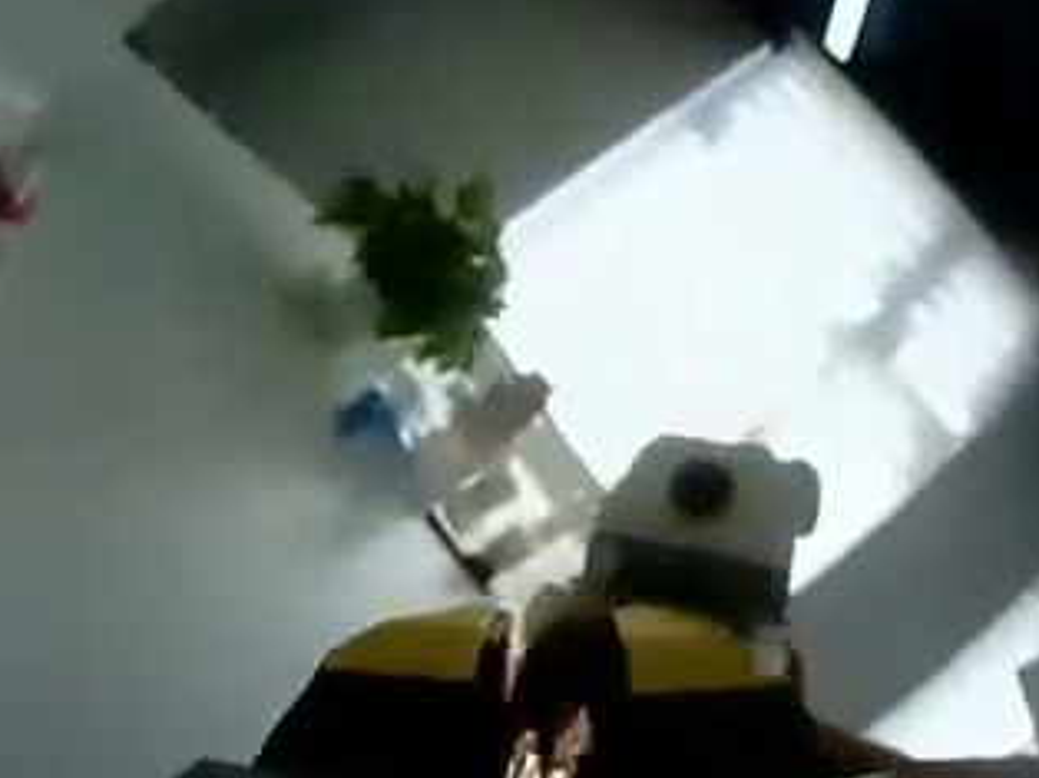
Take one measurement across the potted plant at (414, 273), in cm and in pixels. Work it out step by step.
Actual span ≈ 25.5 cm
Edges: (359, 273), (504, 273)
Apparent span = 504 - 359 = 145 px
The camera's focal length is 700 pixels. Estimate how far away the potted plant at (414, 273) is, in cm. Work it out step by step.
Distance from the camera = focal length · actual span / apparent span = 700 · 25.5 / 145 = 123.1 cm
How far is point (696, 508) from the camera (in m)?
0.239
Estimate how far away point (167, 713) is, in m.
0.316
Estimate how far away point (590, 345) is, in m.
2.501
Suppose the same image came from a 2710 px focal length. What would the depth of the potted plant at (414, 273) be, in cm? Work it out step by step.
Distance from the camera = focal length · actual span / apparent span = 2710 · 25.5 / 145 = 476.6 cm
